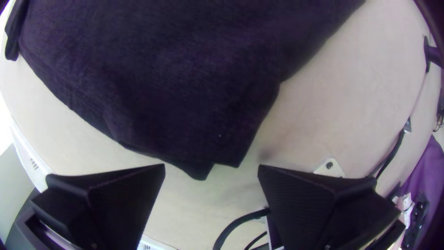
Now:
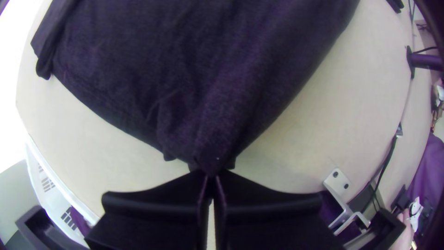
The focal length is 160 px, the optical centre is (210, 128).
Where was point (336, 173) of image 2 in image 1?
[331, 164]
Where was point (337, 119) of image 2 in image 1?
[340, 95]
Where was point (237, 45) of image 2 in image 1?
out of view
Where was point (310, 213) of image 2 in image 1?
on the gripper
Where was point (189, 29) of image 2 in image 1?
out of view
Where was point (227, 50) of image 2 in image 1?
out of view
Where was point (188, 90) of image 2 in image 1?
[126, 48]
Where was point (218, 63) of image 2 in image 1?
[163, 8]
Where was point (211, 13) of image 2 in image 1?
out of view
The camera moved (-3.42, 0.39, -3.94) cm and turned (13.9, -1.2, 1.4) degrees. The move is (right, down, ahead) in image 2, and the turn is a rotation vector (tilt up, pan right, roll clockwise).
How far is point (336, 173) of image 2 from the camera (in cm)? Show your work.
Same point in image 1: (331, 164)
Lens distortion: too large to triangulate
Depth by eye ~ 14.6 cm
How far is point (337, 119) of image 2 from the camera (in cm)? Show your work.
Same point in image 1: (340, 95)
Lens distortion: too large to triangulate
Depth by eye ~ 13.2 cm
